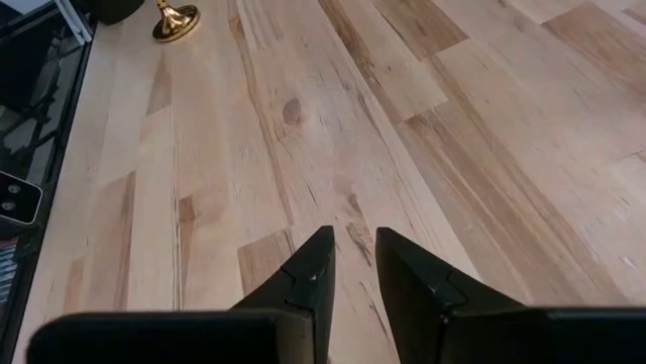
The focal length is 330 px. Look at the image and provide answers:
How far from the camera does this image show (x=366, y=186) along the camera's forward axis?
0.220 m

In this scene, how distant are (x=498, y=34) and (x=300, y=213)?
0.674ft

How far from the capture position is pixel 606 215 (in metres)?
0.168

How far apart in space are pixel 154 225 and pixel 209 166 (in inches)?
2.51

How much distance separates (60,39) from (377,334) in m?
0.665

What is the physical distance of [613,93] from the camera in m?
0.200

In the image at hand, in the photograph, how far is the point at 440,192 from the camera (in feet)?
0.662

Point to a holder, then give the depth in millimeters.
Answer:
(174, 20), 414 millimeters

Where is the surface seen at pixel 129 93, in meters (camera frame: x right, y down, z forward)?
(-0.233, -0.107, 0.377)

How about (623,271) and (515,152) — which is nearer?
(623,271)

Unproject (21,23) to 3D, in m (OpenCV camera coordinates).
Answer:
(-0.539, -0.283, 0.568)

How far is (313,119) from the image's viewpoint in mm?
266

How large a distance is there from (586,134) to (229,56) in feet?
1.070

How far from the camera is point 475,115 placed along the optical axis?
0.222 meters

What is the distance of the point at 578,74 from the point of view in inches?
8.42

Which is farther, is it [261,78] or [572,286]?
[261,78]

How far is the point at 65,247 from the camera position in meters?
0.279

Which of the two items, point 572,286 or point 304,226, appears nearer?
point 572,286
